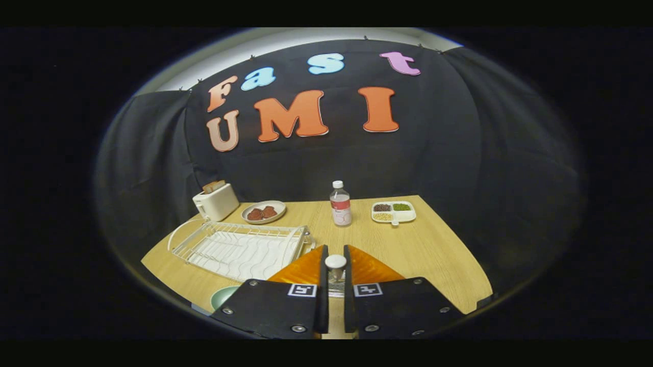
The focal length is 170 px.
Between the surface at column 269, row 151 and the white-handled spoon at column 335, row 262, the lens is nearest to the white-handled spoon at column 335, row 262.
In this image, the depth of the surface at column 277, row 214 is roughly 594 mm.
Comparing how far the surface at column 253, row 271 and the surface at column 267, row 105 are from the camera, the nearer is the surface at column 253, row 271.
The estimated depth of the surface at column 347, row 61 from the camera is 473 mm.
